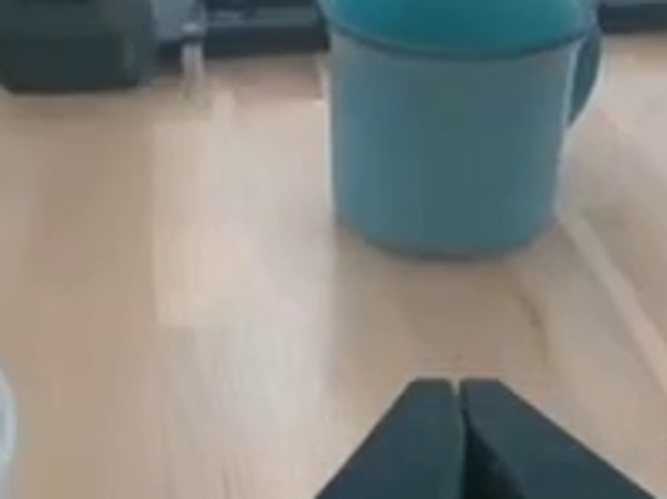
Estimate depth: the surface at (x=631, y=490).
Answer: 7.8 centimetres
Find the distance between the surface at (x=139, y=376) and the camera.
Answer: 39.3 centimetres
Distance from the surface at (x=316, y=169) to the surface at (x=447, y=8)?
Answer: 9.7 centimetres
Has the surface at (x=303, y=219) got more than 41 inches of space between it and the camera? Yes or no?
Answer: no
